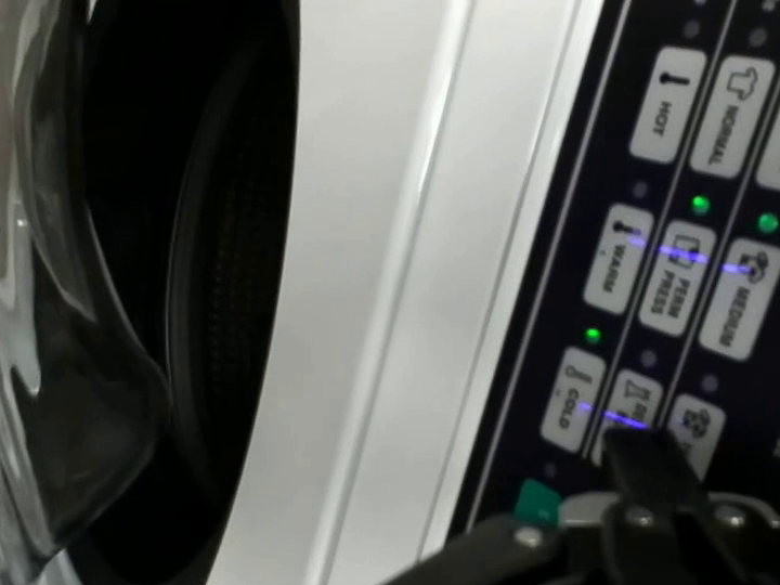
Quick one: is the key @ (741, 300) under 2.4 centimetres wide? yes
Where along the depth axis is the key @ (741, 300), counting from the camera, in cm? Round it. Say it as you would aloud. sixteen centimetres
